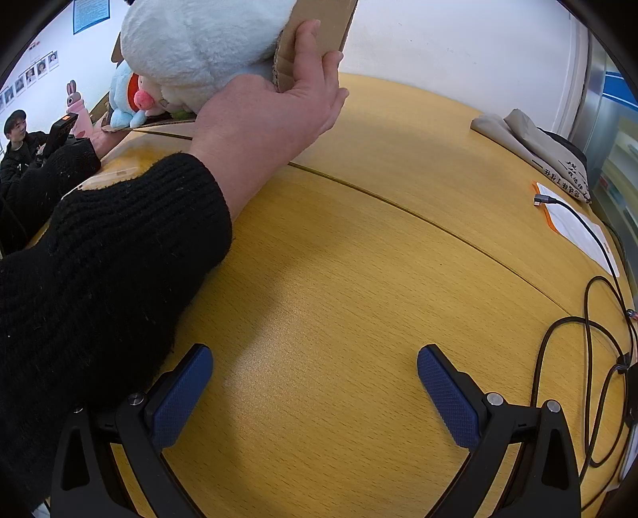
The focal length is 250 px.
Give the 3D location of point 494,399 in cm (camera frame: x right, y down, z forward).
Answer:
(6.3, 4.4, 6.1)

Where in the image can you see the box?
(314, 28)

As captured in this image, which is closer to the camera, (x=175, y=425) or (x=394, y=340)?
(x=175, y=425)

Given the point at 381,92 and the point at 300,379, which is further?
the point at 381,92

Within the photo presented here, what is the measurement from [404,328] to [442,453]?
2.98 inches

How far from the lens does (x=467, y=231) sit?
176mm

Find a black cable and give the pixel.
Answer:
(591, 340)

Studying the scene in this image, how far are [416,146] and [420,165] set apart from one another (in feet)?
0.196

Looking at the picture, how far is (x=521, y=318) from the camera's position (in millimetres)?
128

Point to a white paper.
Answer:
[577,231]

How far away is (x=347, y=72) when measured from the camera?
0.725m

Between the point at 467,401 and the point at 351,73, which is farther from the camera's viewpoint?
the point at 351,73

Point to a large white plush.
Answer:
(199, 43)

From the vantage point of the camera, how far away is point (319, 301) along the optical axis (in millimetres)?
140

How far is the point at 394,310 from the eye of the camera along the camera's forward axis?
0.448 feet

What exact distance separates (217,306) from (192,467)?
0.096 m

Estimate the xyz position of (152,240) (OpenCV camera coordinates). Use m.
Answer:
(-0.071, -0.015, 0.088)

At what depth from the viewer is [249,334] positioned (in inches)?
5.05

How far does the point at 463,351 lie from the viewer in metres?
0.119

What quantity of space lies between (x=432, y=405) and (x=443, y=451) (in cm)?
2.8

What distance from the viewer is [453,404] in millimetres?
71
